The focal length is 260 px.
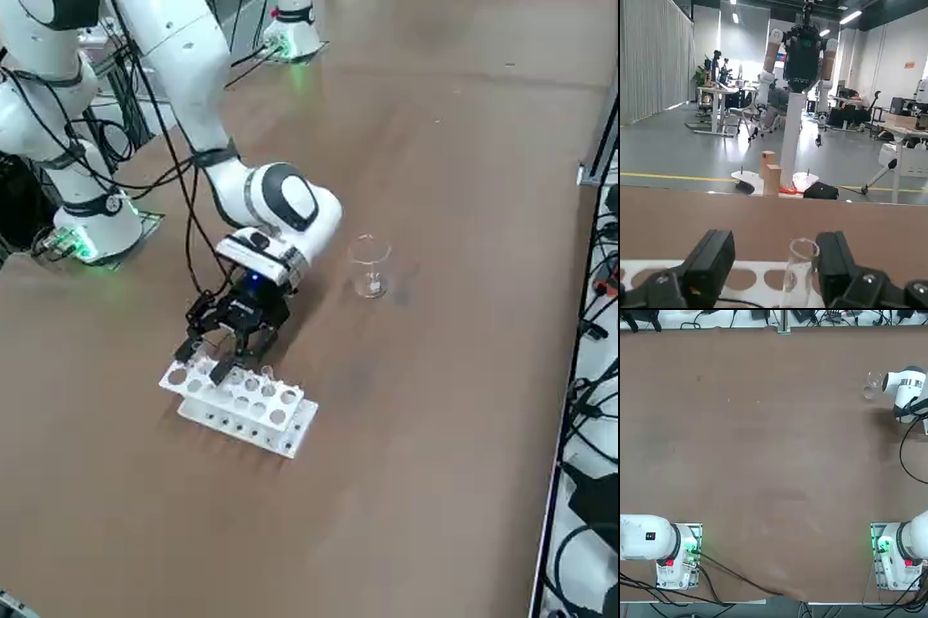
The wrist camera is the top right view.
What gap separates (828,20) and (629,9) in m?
4.39

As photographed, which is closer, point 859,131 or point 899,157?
point 899,157

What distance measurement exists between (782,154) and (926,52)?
4.92 meters

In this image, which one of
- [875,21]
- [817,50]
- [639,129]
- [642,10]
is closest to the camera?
[817,50]

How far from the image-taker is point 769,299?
0.16 meters

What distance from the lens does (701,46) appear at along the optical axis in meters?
6.71

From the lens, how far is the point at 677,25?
21.263 ft

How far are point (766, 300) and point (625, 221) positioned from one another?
1.049 ft

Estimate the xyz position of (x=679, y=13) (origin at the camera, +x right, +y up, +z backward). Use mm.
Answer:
(-2265, 3380, -6415)

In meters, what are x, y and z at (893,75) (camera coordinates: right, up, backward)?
(2.845, 1.883, -6.009)

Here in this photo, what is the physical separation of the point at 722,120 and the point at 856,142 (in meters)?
2.71

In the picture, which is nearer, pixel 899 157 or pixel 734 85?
pixel 899 157

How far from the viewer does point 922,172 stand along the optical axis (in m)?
2.26

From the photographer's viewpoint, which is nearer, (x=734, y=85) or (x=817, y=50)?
(x=817, y=50)

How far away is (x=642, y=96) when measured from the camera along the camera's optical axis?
4.95 metres

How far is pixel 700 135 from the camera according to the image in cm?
434.0

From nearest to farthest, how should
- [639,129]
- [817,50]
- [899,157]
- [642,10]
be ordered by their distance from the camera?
[817,50]
[899,157]
[639,129]
[642,10]

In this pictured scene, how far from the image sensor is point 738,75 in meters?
6.82

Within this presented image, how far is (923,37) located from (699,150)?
203.48 inches

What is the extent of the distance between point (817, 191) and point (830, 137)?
3.68 metres

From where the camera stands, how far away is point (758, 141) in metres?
4.33

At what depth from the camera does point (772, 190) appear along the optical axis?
1.96 metres

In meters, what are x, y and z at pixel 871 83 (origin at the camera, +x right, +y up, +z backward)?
(2.544, 1.842, -6.607)
